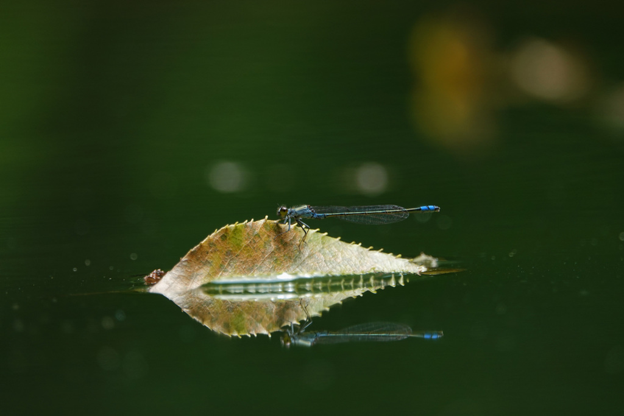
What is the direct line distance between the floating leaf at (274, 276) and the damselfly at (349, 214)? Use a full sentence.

The distance separating the floating leaf at (274, 276) and the damselfly at (349, 214) is roughly 0.043 m.

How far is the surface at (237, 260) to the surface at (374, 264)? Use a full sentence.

A straight line from the surface at (237, 260) to the surface at (374, 264) would be 0.024 m long.

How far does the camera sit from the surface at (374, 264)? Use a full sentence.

Seen from the camera, the surface at (374, 264) lies at a depth of 0.166 m.

